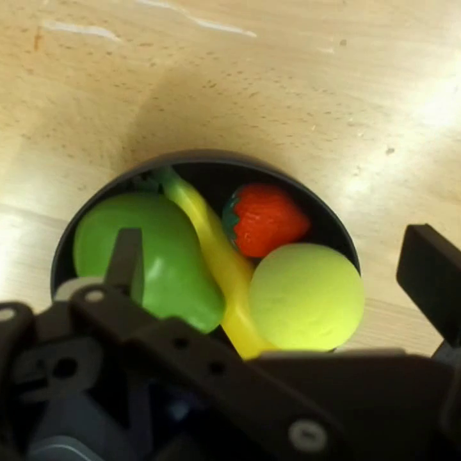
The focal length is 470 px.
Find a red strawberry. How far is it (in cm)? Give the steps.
Location: (266, 223)
Edges: (234, 243), (289, 196)
Apparent size = sqrt((289 - 234)^2 + (243 - 196)^2) = 72 px
Real size: about 4.5 cm
Distance = focal length * real size / apparent size = 470 * 4.5 / 72 = 29.4 cm
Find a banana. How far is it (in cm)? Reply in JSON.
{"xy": [229, 266], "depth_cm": 28.8}
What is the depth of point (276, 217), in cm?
28.7
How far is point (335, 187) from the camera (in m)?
0.315
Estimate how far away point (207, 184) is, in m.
0.315
